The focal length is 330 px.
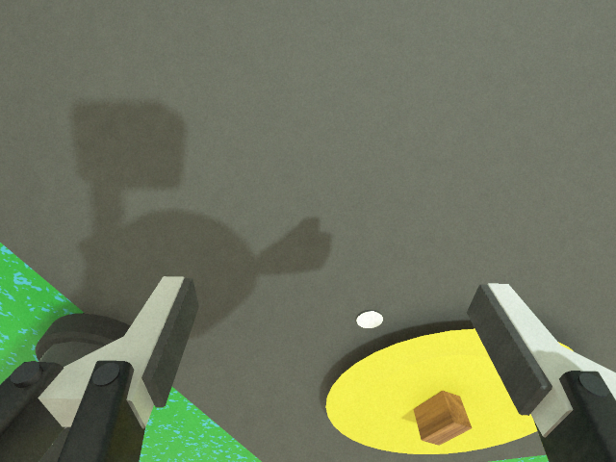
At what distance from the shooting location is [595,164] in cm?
18.4

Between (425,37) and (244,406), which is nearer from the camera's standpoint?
(425,37)

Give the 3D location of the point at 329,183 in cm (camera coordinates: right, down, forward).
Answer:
(1.2, -2.7, 19.0)

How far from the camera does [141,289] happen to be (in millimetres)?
242

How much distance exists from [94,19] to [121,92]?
0.030 meters

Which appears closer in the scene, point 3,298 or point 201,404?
point 3,298

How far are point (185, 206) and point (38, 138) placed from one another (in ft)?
0.270

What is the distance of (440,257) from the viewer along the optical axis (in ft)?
0.734

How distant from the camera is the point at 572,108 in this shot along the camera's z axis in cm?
16.6

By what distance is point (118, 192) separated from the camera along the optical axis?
193 mm

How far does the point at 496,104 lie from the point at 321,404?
313 millimetres

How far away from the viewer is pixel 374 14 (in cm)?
14.2

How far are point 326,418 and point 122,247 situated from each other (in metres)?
0.282

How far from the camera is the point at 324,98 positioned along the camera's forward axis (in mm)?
162

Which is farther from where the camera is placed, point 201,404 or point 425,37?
point 201,404

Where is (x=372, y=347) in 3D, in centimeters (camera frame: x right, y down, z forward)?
(5.6, 10.1, 28.5)

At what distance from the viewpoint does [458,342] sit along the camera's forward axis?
0.260 metres
